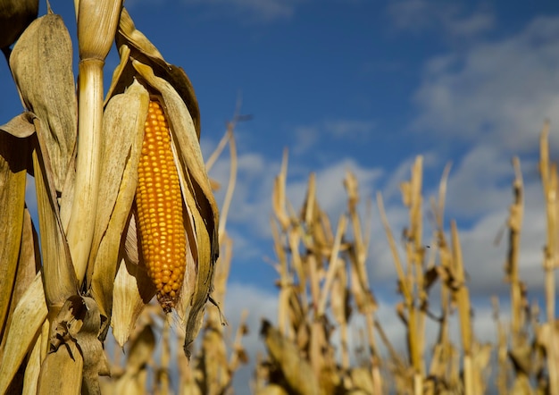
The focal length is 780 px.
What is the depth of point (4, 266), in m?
0.64
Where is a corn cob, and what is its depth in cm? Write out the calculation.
Pixel: (161, 209)
Edge pixels: (152, 100), (168, 311)
Apparent size = sqrt((168 - 152)^2 + (311 - 100)^2) = 212 px
Actual size ≈ 17.3 cm
Depth = focal length * actual size / apparent size = 780 * 17.3 / 212 = 63.7 cm
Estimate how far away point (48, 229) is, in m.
0.60
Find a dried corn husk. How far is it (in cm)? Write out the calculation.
Pixel: (186, 164)
Edge pixels: (124, 12), (186, 349)
Apparent size = sqrt((186 - 124)^2 + (349 - 12)^2) = 343 px
Actual size ≈ 29.4 cm
Depth = focal length * actual size / apparent size = 780 * 29.4 / 343 = 66.9 cm
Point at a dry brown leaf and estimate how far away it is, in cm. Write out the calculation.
Pixel: (115, 188)
Edge pixels: (101, 311), (133, 84)
Apparent size = sqrt((133 - 101)^2 + (311 - 84)^2) = 229 px
Actual size ≈ 18.6 cm
Depth = focal length * actual size / apparent size = 780 * 18.6 / 229 = 63.4 cm
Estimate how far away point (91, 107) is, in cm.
60.4
